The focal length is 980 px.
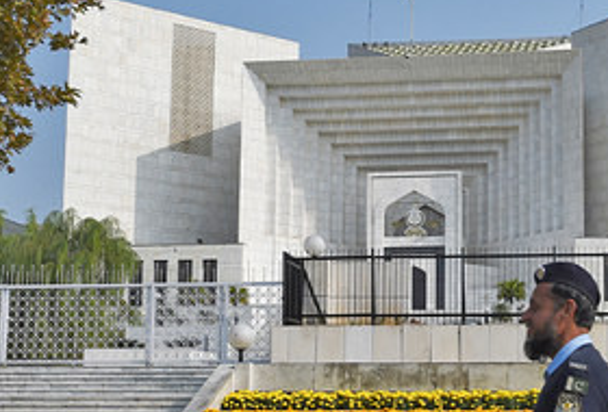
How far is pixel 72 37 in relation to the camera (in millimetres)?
12071

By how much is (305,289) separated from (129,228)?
33336 millimetres

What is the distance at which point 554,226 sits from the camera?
42672 mm

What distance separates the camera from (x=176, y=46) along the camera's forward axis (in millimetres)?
51968

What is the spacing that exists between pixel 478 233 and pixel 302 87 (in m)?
10.7

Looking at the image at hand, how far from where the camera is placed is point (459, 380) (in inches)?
588

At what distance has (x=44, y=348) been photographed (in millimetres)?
20317

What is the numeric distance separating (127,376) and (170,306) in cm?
340

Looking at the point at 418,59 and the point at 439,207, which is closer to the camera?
the point at 439,207

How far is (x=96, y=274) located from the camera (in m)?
34.2

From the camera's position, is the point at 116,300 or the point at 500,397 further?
the point at 116,300

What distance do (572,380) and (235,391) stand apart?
12624 millimetres

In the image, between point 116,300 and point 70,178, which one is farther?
point 70,178

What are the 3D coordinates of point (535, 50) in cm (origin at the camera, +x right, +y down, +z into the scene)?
(1104, -743, 4666)

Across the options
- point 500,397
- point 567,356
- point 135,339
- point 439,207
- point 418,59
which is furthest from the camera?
point 418,59

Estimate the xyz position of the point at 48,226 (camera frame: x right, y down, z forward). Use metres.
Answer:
(-10.63, 0.96, 43.71)

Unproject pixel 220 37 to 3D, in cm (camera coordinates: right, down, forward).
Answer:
(-417, -865, 5315)

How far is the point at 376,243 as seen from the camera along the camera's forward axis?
2950 centimetres

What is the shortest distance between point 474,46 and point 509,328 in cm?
4065

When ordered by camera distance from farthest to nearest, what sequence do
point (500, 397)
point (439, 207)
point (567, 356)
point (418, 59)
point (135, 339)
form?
point (418, 59)
point (439, 207)
point (135, 339)
point (500, 397)
point (567, 356)

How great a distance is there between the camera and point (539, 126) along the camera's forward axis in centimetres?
4413

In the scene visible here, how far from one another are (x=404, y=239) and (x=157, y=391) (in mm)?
15713

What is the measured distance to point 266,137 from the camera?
153ft
